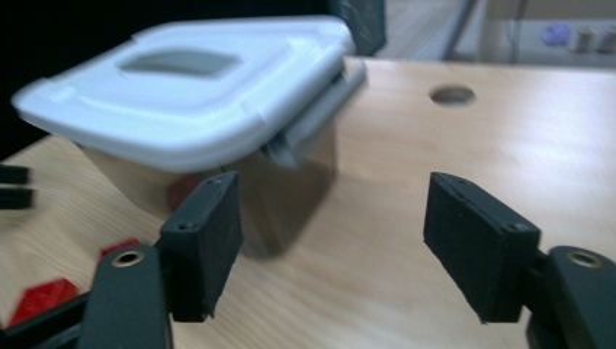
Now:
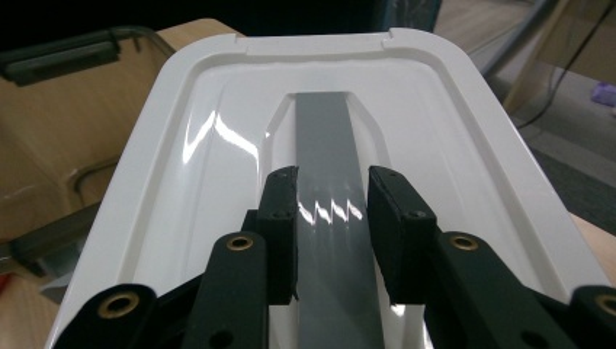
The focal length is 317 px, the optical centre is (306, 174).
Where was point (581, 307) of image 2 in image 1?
on the gripper
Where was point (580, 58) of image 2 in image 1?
[527, 6]
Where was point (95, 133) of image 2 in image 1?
hidden
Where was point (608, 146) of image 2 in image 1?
hidden
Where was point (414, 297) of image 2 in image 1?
on the gripper
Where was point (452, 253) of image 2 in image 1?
on the gripper
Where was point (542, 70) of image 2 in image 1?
[496, 30]
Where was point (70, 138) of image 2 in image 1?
hidden
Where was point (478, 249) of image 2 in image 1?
on the gripper
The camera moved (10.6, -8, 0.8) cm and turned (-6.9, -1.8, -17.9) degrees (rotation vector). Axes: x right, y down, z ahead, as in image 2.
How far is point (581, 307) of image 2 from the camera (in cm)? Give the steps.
Match in image 1: it moves with the camera, so can't triangulate
Depth ~ 5.7 cm
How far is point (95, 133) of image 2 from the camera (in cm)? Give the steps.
Match in image 1: hidden, so can't triangulate
Depth ~ 34.5 cm
